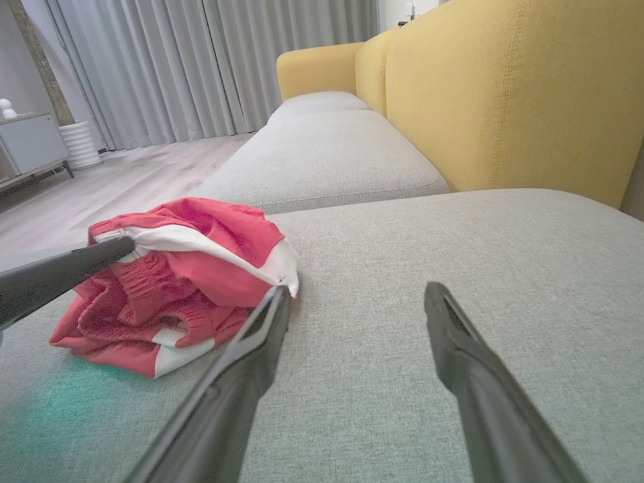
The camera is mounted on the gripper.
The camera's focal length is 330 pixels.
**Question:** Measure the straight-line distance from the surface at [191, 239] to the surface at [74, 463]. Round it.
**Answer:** 14 cm

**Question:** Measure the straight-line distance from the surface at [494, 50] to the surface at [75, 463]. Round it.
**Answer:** 71 cm

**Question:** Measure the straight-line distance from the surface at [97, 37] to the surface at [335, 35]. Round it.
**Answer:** 221 cm

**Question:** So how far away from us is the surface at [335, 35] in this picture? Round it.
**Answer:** 331 cm

